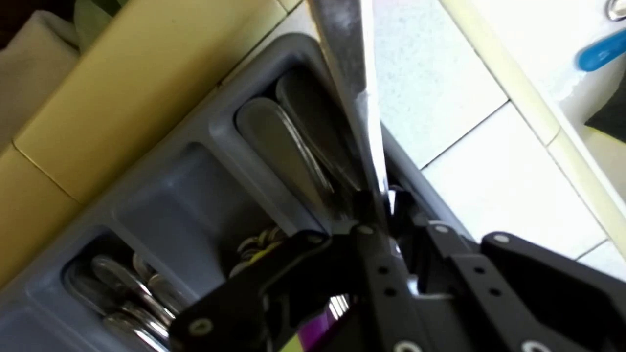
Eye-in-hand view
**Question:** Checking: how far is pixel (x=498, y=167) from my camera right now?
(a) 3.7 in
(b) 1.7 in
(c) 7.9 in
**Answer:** (c)

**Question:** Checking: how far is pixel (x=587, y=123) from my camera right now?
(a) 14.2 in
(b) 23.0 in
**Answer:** (a)

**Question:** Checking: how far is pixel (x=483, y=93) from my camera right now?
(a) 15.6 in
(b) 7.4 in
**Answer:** (b)

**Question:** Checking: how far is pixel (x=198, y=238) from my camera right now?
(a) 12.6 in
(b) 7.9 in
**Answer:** (b)

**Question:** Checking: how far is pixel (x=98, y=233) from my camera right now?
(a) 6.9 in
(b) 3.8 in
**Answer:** (a)

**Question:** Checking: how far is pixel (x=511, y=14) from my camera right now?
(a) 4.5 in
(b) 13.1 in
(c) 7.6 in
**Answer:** (b)

